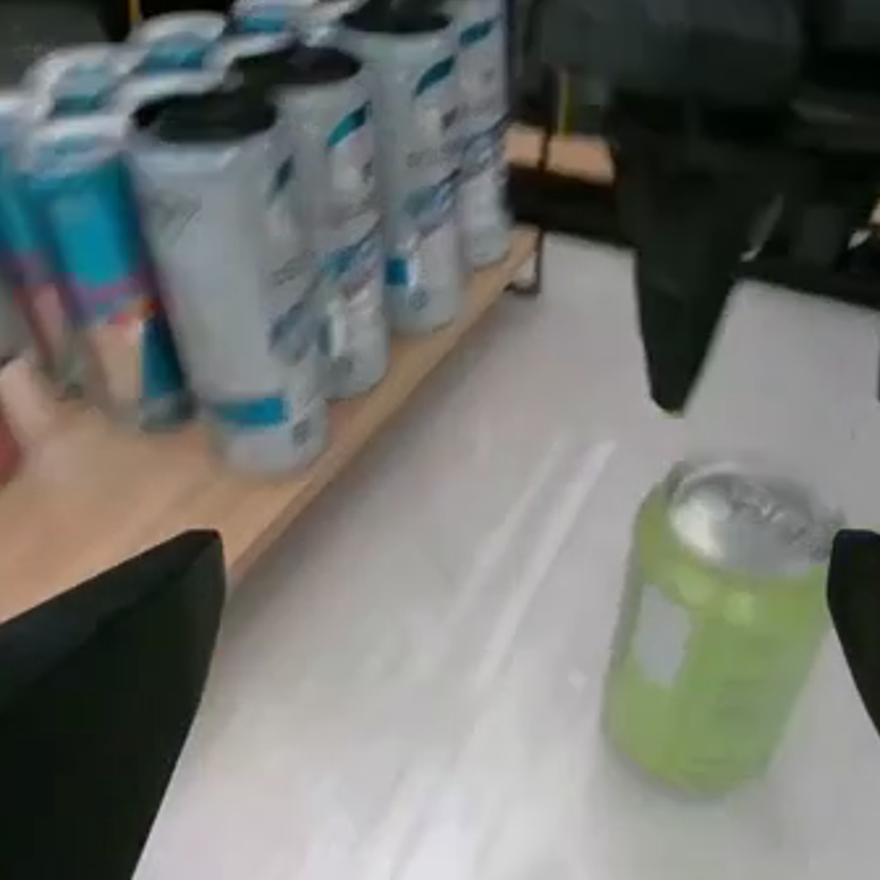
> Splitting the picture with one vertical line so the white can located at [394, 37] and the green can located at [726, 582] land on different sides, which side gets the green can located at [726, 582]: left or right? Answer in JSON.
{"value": "right"}
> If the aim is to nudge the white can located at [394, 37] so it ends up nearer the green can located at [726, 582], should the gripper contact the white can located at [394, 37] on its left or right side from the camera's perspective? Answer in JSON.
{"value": "left"}
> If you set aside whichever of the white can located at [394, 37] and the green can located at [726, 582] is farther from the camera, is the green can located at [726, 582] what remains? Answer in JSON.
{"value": "yes"}
